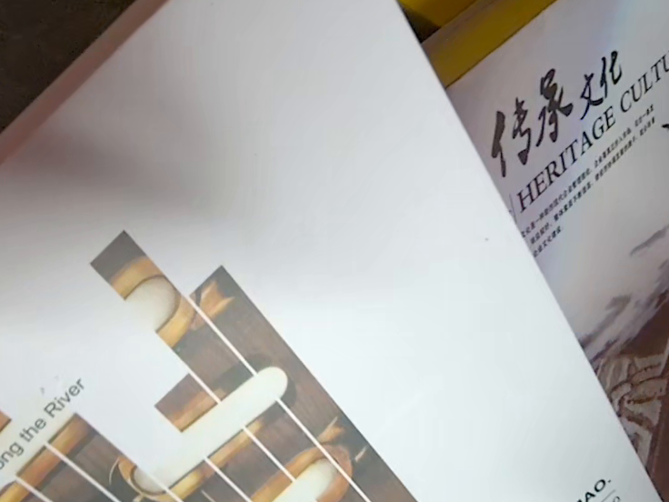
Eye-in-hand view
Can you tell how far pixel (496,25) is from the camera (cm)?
Close to 24.6 cm.
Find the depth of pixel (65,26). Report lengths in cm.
16.8 cm from the camera.
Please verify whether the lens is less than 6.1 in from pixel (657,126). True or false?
False
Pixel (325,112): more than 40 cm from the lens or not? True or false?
False
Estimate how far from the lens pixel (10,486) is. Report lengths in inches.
Looks like 5.7 in.
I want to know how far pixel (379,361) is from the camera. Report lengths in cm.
Around 19.3 cm.
